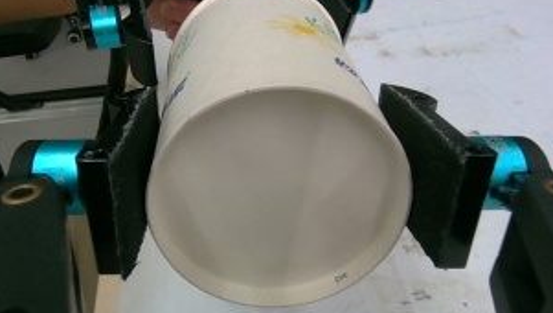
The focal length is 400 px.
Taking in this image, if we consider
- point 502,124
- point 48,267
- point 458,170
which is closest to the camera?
point 48,267

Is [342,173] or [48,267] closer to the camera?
[48,267]

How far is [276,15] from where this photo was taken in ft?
0.324

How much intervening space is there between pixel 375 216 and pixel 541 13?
1.549ft

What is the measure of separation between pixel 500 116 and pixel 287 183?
0.975ft

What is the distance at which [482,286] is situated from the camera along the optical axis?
0.224m

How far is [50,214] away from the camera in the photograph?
57mm

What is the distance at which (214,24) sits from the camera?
100 mm

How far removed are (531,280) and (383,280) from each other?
0.160m

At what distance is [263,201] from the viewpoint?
0.274 feet

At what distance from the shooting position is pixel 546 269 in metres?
0.063

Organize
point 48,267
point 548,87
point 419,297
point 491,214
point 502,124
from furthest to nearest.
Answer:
point 548,87, point 502,124, point 491,214, point 419,297, point 48,267

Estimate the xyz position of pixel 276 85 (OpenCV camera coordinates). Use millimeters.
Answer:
(0, -13, 74)

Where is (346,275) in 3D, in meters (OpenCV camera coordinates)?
(0.015, 0.026, 0.092)

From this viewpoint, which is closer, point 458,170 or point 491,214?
point 458,170

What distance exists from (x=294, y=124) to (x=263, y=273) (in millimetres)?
37

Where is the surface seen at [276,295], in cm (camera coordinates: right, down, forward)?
(0.0, 3.2, 9.3)

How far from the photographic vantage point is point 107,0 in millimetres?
150

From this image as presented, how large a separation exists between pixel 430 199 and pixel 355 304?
14.9cm

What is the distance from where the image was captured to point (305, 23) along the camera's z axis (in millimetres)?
100

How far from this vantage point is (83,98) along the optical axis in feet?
4.690

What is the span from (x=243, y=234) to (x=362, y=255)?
1.07 inches

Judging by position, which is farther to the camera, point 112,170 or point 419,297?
point 419,297
